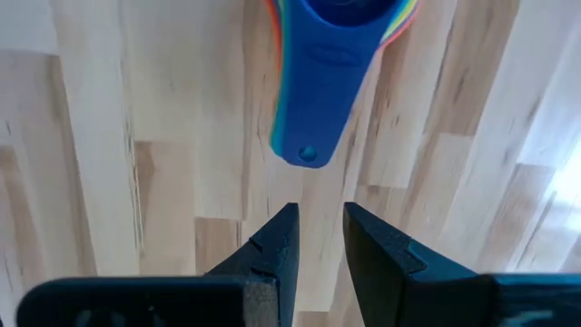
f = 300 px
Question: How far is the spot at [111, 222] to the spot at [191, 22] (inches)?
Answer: The distance is about 6.9 in.

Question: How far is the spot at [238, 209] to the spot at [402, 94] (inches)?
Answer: The distance is about 6.3 in.

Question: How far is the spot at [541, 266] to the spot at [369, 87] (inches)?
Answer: The distance is about 10.0 in.

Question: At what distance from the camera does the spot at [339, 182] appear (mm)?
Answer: The spot at [339, 182] sits about 243 mm away.

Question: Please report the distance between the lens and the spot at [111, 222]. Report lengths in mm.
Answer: 246 mm from the camera.

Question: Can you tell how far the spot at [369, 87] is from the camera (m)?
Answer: 0.216 m from the camera.

